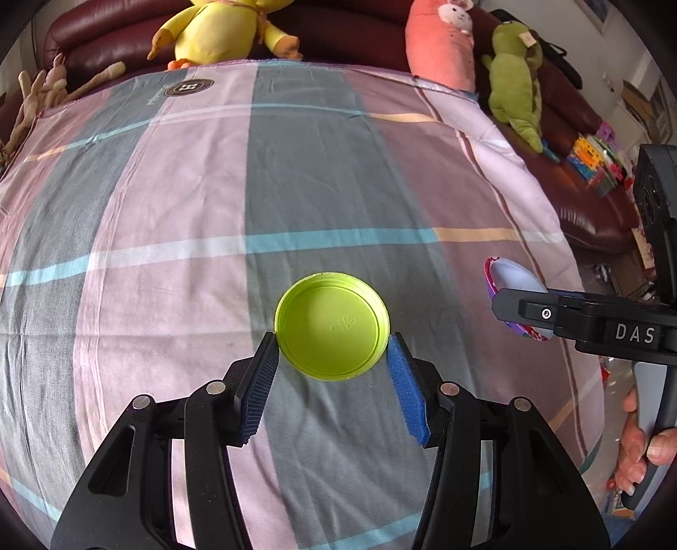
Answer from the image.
Is the separation between the surface at [499, 298] and the camera under 7 centimetres? Return a boolean. False
Is the separation between the surface at [343, 116] and the camera under 50 centimetres? Return a boolean. True
Is the separation between the surface at [508, 267] and the camera under 27 centimetres? Return a boolean. True
